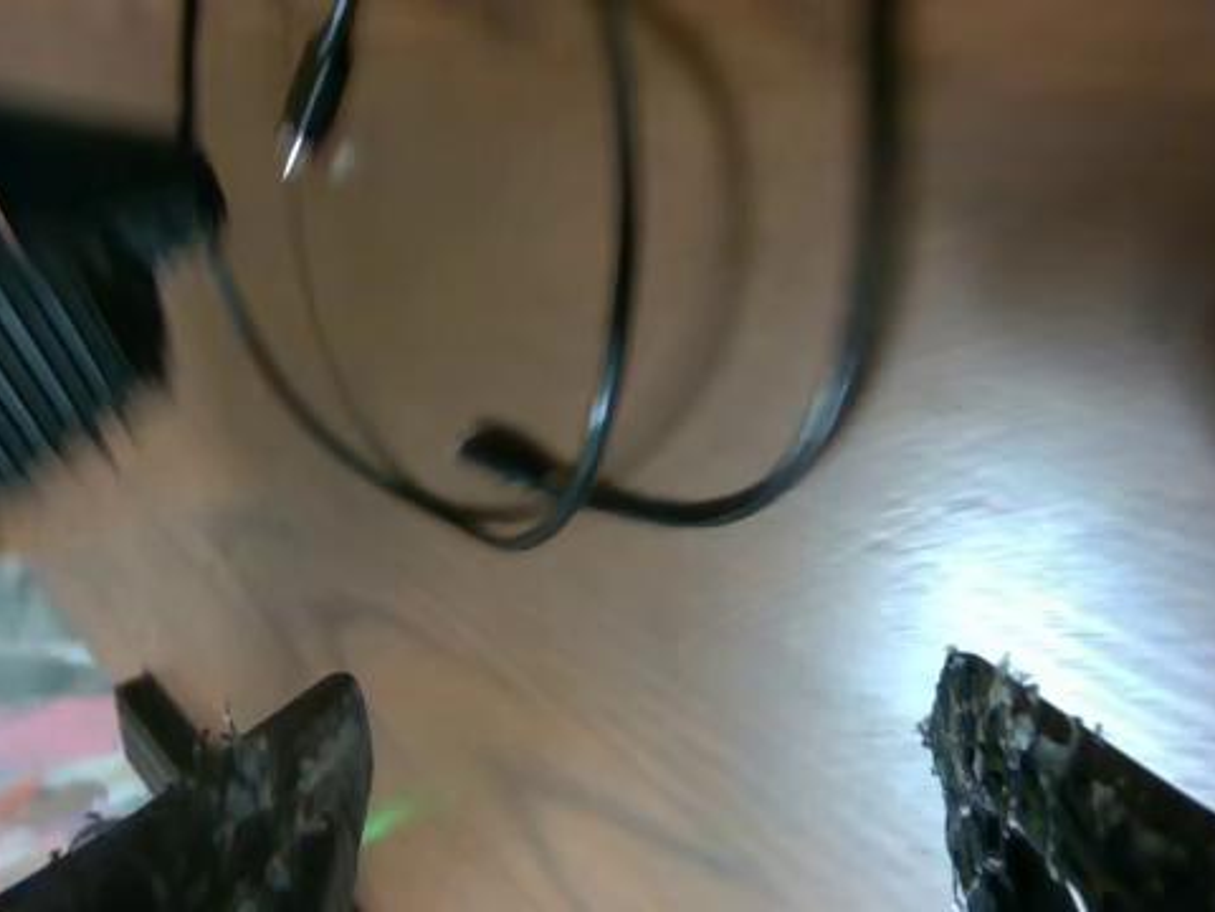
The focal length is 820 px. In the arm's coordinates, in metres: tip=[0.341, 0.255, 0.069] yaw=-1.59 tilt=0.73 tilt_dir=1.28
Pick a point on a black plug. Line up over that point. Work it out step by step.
Black plug: pixel (320, 79)
Going straight down, the gripper lands at: (910, 559)
Error right in the picture ~ -0.188 m
Error up in the picture ~ 0.104 m
Picture right, in the arm's axes = (cos(yaw), sin(yaw)) = (cos(-1.59), sin(-1.59)) = (-0.019, -1.000)
Picture up, in the arm's axes = (-sin(yaw), cos(yaw)) = (1.000, -0.019)
Move = error right * picture right + error up * picture up = -0.188 * (-0.019, -1.000) + 0.104 * (1.000, -0.019) = (0.108, 0.186) m
Target = tip + move = (0.341, 0.255) + (0.108, 0.186) = (0.449, 0.441) m
Length of the move = sqrt(0.108**2 + 0.186**2) = 0.215 m
Lined up before the move (within 0.02 m)? 0.215 >= 0.02, so no
